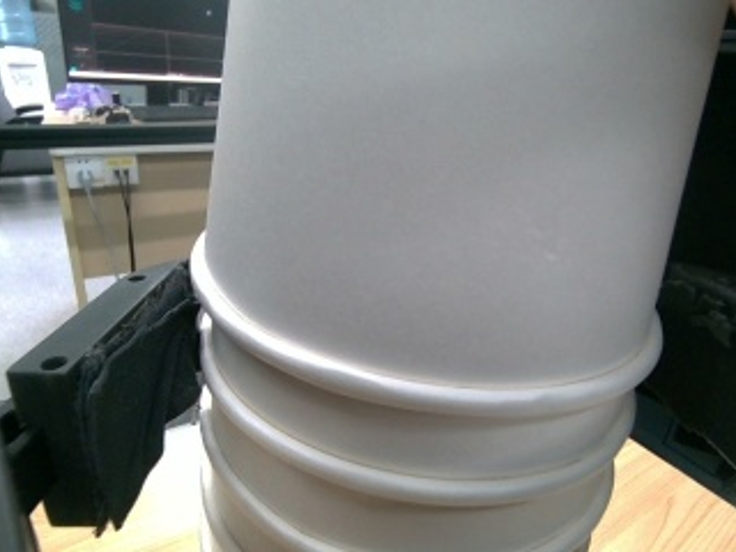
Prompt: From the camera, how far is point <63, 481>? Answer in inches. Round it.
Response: 3 in or so.

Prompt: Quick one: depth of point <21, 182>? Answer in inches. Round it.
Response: 134 in, roughly.

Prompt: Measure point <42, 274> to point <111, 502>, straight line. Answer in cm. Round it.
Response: That's roughly 250 cm.

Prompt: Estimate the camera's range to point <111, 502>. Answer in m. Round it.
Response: It's roughly 0.07 m from the lens.

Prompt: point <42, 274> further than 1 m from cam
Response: Yep

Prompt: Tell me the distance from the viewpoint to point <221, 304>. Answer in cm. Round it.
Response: Somewhere near 6 cm.

